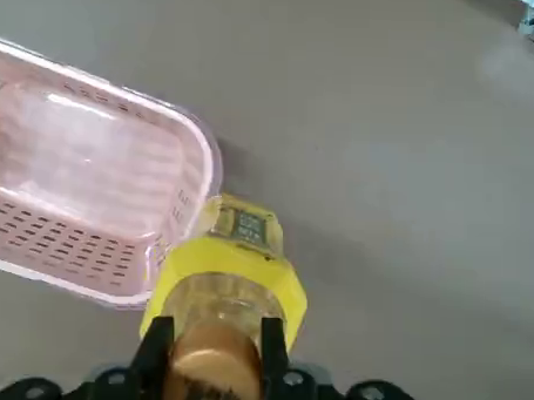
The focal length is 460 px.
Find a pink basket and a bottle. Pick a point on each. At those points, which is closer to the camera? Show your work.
Pink basket: pixel (25, 165), depth: about 56.7 cm
Bottle: pixel (229, 277), depth: about 17.1 cm
Comparison: 17.1 < 56.7
Closer to the camera: bottle
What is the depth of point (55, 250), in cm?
49.1
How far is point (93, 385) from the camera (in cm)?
10.6
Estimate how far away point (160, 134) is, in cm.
58.0
